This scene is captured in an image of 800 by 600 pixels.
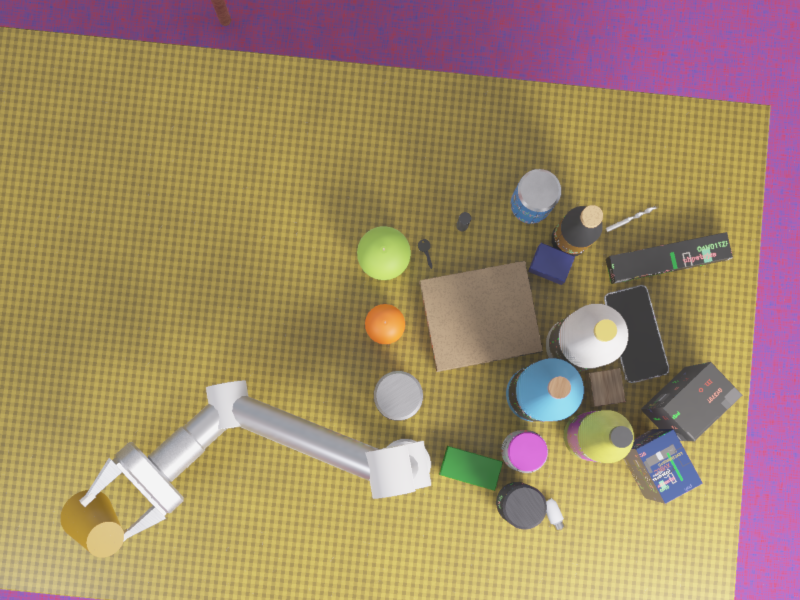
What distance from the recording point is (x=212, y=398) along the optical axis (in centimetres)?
192.4

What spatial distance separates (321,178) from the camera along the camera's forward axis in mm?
2108

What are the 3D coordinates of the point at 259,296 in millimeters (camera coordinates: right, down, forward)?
(-225, -6, 2087)

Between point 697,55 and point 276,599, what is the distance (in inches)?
66.13

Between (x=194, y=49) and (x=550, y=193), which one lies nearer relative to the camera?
(x=550, y=193)

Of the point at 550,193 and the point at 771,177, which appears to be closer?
the point at 550,193

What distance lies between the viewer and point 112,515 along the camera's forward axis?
187.0 cm

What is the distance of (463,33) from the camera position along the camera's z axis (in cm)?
302.5

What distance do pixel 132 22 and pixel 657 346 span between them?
1.56m

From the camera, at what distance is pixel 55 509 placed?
2050 millimetres

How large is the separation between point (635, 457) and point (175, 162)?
0.86m

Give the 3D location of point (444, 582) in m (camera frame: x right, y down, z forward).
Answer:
(0.070, 0.443, 2.047)

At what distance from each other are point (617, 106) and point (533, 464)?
60.3 centimetres

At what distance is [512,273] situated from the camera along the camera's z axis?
2062 millimetres

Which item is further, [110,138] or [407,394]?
[110,138]

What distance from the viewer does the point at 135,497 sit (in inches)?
80.85

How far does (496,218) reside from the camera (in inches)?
82.87
